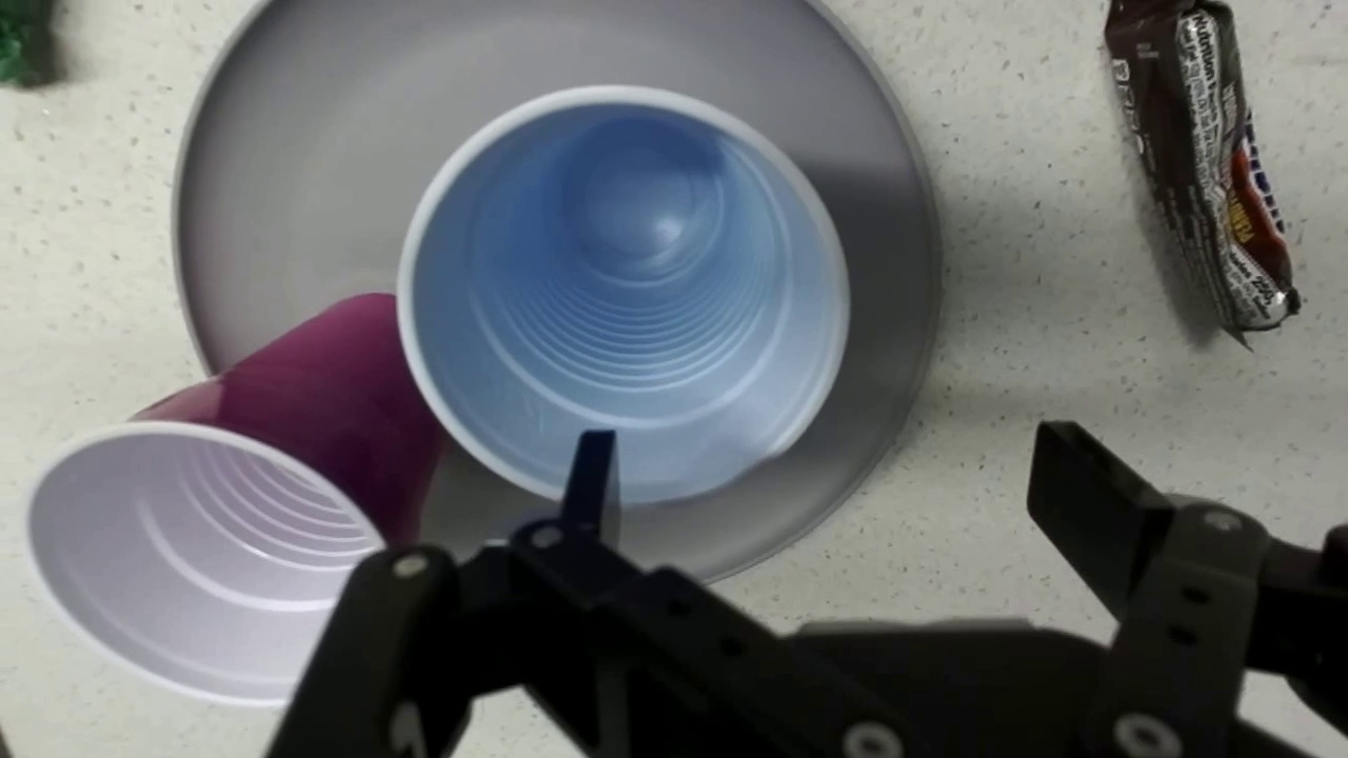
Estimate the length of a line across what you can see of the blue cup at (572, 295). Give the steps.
Actual size ≈ 9.2 cm
Edge pixels: (398, 295), (848, 295)
Size in pixels = 848 - 398 = 450 px
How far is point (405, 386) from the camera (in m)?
0.236
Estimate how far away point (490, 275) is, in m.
0.197
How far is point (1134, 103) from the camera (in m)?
0.248
